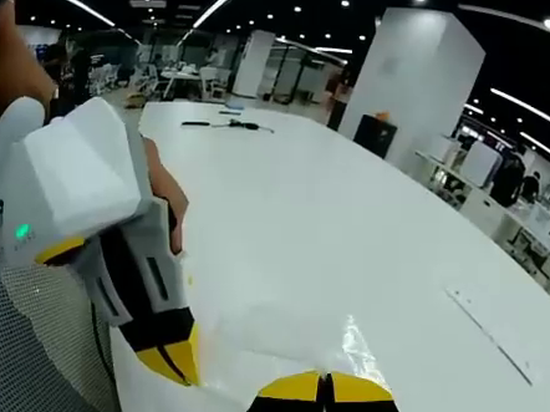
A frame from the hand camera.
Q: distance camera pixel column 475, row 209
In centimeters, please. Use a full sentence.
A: Pixel column 475, row 209 appears at a camera distance of 169.2 cm.
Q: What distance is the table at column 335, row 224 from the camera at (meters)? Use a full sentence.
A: The estimated depth of the table at column 335, row 224 from the camera is 0.566 m.
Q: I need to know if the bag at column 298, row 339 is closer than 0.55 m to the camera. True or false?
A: True
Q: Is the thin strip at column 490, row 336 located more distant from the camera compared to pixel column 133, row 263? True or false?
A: True
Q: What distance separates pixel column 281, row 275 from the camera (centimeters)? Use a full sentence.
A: Along the camera's viewing axis, pixel column 281, row 275 is 38.7 cm out.
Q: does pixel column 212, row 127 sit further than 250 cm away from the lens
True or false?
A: False
